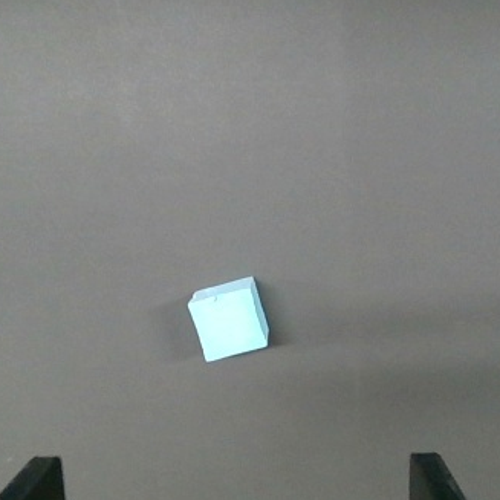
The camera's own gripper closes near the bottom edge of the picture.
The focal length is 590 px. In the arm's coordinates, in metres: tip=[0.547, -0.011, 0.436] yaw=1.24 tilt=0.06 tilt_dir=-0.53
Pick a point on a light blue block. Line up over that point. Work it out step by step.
Light blue block: at (227, 312)
Spot straight below the gripper: (272, 266)
Gap right in the image ≈ -0.042 m
Gap up in the image ≈ -0.035 m
Image right, in the arm's axes = (cos(yaw), sin(yaw)) = (cos(1.24), sin(1.24)) = (0.325, 0.946)
Image up, in the arm's axes = (-sin(yaw), cos(yaw)) = (-0.946, 0.325)
Move = gap right * image right + gap up * image up = -0.042 * (0.325, 0.946) + (-0.035) * (-0.946, 0.325) = (0.019, -0.051) m
Target = tip + move = (0.547, -0.011) + (0.019, -0.051) = (0.566, -0.062) m
Length of the move = sqrt(0.019^2 + (-0.051)^2) = 0.054 m
Lined up before the move (within 0.02 m)? 0.054 >= 0.02, so no
